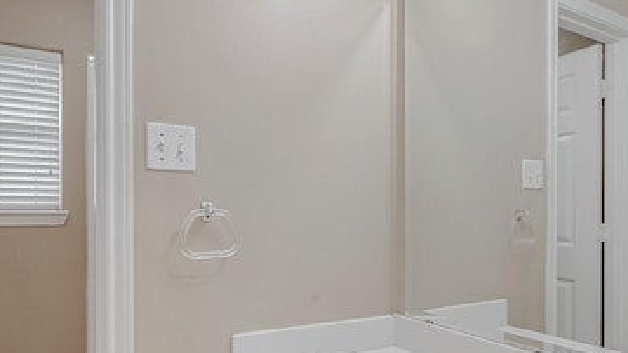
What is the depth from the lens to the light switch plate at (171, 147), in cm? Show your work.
Edge pixels: (170, 123), (170, 171)
True span parallel to the image plane ≈ 11.5 cm
Apparent span = 171 - 123 = 48 px
Focal length ≈ 480 px
Distance from the camera = focal length * true span / apparent span = 480 * 11.5 / 48 = 115.0 cm
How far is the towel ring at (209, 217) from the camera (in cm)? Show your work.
Edge pixels: (177, 242), (237, 243)
True span parallel to the image plane ≈ 14.6 cm
Apparent span = sqrt((237 - 177)^2 + (243 - 242)^2) = 60 px
Distance from the camera = focal length * true span / apparent span = 480 * 14.6 / 60 = 116.8 cm
